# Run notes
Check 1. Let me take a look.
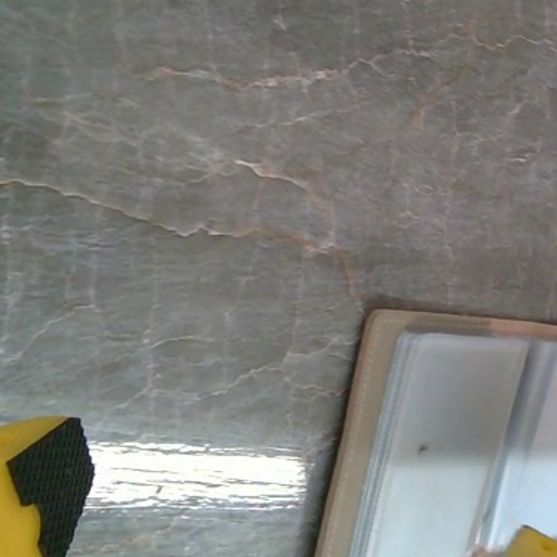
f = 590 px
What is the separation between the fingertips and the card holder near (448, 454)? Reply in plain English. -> 13.9 cm.
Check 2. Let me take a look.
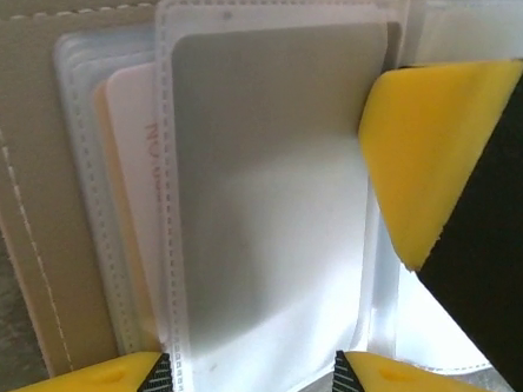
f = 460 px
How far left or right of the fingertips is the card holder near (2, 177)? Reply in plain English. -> Approximately 3.9 cm left.
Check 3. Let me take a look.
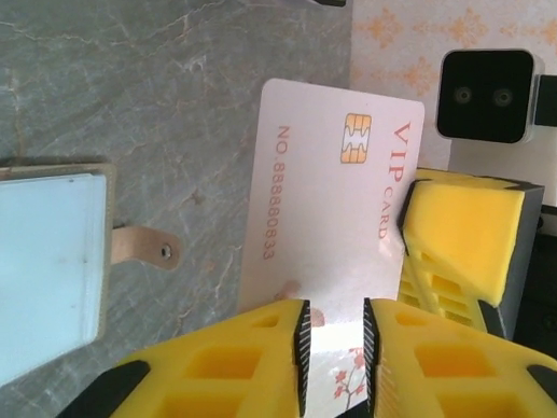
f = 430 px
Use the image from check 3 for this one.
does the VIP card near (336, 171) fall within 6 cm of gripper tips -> Yes
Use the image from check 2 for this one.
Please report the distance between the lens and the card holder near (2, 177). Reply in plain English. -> 7.2 cm, roughly.
